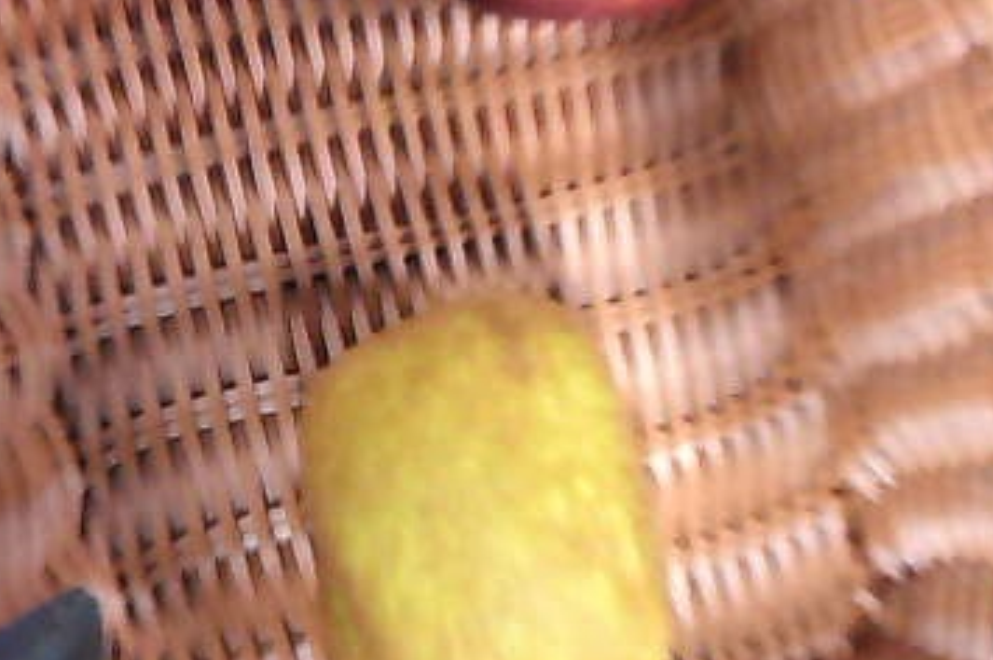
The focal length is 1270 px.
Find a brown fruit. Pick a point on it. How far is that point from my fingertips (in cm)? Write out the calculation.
Where the fingertips would meet: pixel (568, 617), depth ~ 12.3 cm
Brown fruit: pixel (476, 529), depth ~ 17.3 cm
Forward = object depth - fingertip depth = 17.3 - 12.3 = 5.0 cm
Right of the fingertips ~ -1.2 cm
Down from the fingertips ~ 0.0 cm
Straight-line distance = sqrt(forward**2 + right**2 + down**2) = sqrt(5.0**2 + (-1.2)**2 + 0.0**2) = 5.1 cm
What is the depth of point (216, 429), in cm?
21.9
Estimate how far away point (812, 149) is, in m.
0.224
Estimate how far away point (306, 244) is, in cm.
22.7
